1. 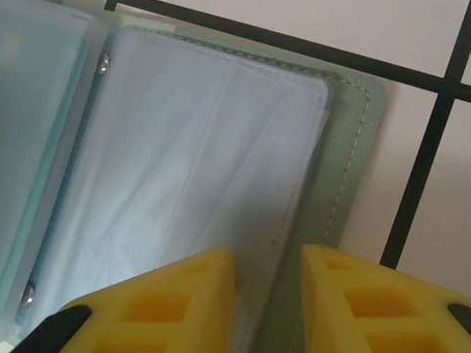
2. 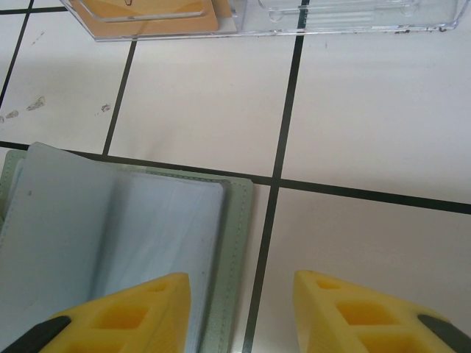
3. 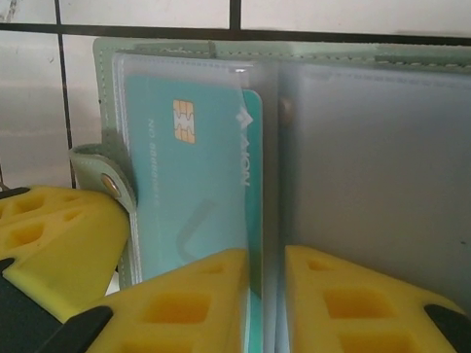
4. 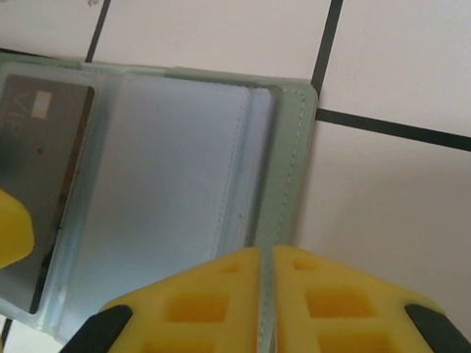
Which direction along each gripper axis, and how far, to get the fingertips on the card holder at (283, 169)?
Right 0.006 meters; up 0.005 meters; forward 0.035 meters.
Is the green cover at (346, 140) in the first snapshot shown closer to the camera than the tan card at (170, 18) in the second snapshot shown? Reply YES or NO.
YES.
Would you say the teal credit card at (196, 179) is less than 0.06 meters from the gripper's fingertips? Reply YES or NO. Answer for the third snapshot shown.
YES.
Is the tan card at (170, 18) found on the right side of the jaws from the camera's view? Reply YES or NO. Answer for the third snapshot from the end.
NO.
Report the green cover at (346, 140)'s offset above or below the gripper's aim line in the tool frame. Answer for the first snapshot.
Up 0.025 meters.
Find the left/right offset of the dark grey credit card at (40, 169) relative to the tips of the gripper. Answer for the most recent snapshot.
Left 0.088 meters.
